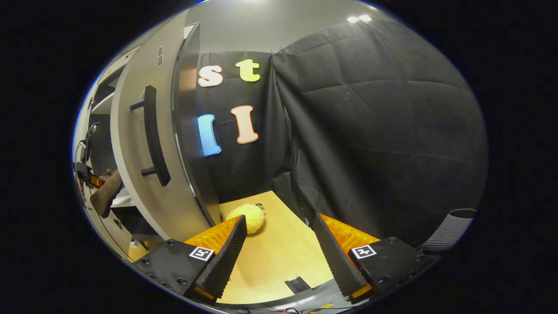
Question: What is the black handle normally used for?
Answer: Pulling something open or closed

Question: the surface at x=333, y=131 further than 31 cm from cam
Answer: yep

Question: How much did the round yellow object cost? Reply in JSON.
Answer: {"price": null, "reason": "The price can't be told from the photo."}

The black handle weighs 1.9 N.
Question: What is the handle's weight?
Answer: The handle weighs 1.9 N.

Question: Please report the distance between the lens and the surface at x=302, y=202. Use a full sentence.
Answer: The surface at x=302, y=202 has a depth from the camera of 98 cm.

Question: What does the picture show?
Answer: A fisheye view shows a two-fingered gripper near a round yellow object on a pale wood-look surface, with colourful letters on a black backdrop and a door with a black handle on the left.

Question: How far is the point @ x=279, y=257 from where the picture was taken? Tell me briefly.
Answer: The point @ x=279, y=257 sits 41 cm from the camera.

